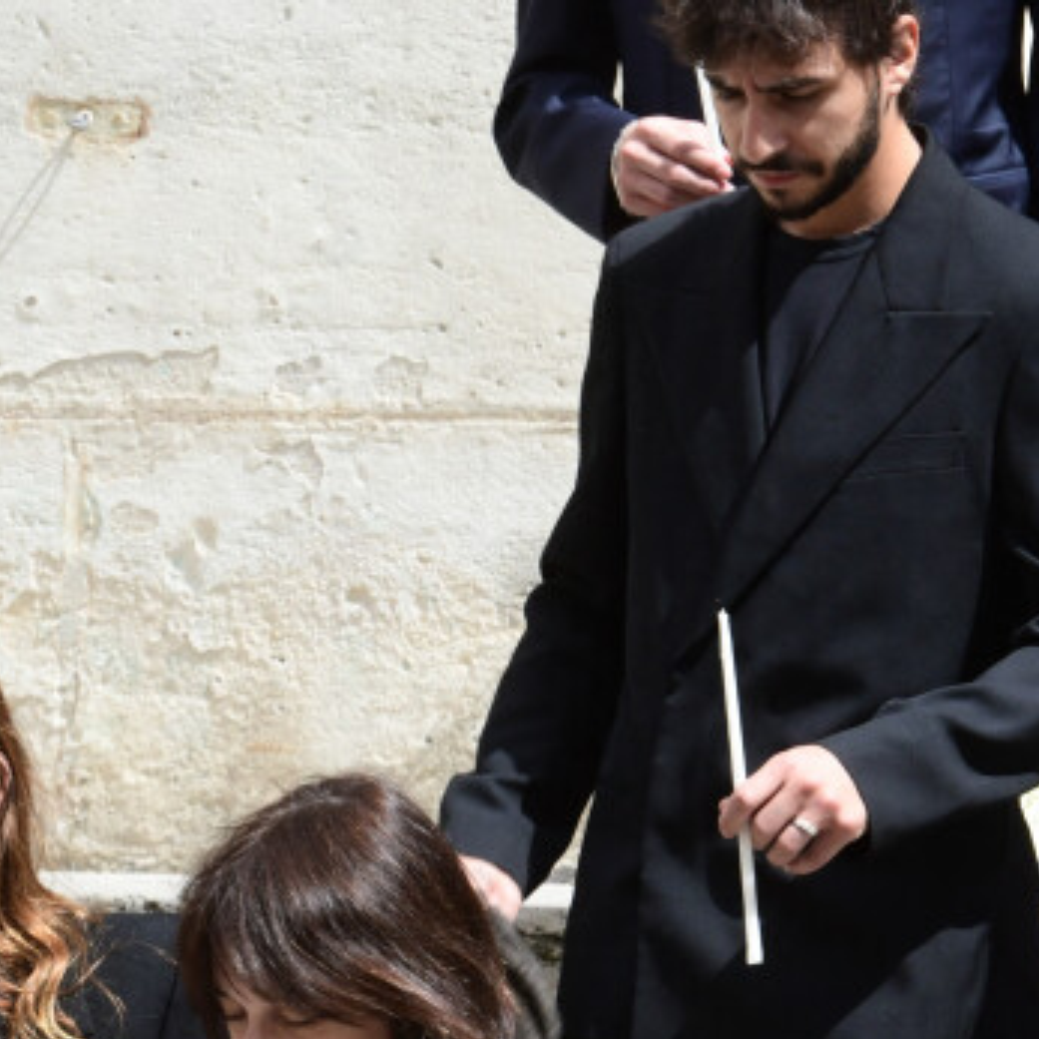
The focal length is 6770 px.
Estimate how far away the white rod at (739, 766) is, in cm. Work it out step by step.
Edge pixels: (725, 609), (755, 968)
Actual size ~ 33.4 cm
Size in the image = sqrt((755 - 725)**2 + (968 - 609)**2) = 360 px
Distance from the camera = focal length * actual size / size in the image = 6770 * 33.4 / 360 = 628.1 cm
